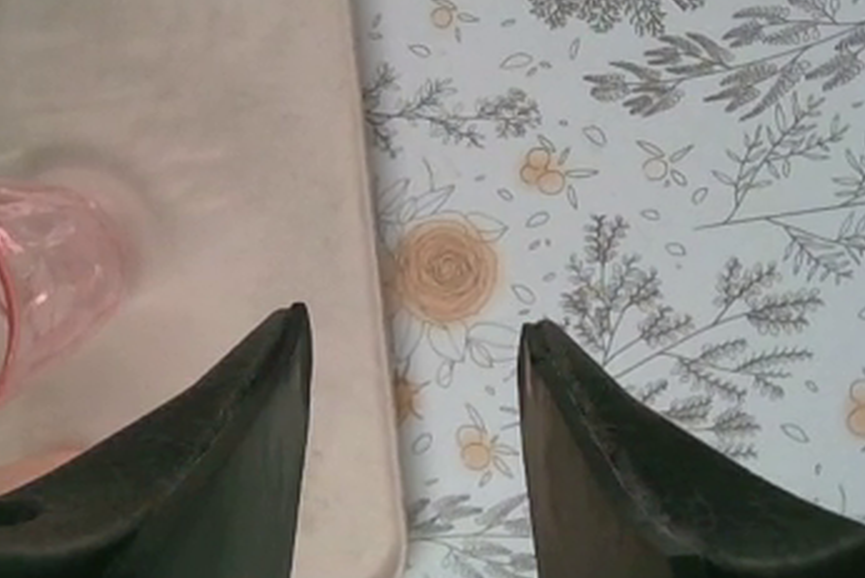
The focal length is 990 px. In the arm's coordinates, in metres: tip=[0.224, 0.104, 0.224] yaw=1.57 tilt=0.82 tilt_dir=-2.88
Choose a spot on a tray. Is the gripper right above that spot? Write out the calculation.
Tray: pixel (173, 76)
Where the gripper would land: (580, 216)
Error right in the picture ≈ -0.157 m
Error up in the picture ≈ 0.051 m
Picture right, in the arm's axes = (cos(yaw), sin(yaw)) = (cos(1.57), sin(1.57)) = (0.001, 1.000)
Picture up, in the arm's axes = (-sin(yaw), cos(yaw)) = (-1.000, 0.001)
Move = error right × picture right + error up × picture up = -0.157 × (0.001, 1.000) + 0.051 × (-1.000, 0.001) = (-0.051, -0.157) m
Target = tip + move = (0.224, 0.104) + (-0.051, -0.157) = (0.173, -0.053) m
Distance to move = √((-0.051)² + (-0.157)²) = 0.165 m
Lined up (within 0.02 m)? 0.165 ≥ 0.02, so no
